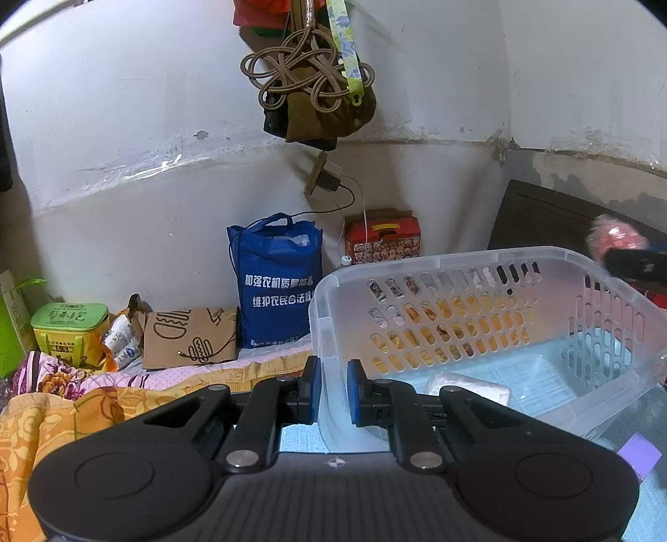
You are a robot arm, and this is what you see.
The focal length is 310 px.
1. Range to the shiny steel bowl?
can't see any shiny steel bowl
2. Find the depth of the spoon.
can't see any spoon
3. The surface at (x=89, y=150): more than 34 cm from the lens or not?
yes
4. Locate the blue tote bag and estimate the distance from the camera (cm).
(x=274, y=284), 83.4 cm
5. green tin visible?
yes
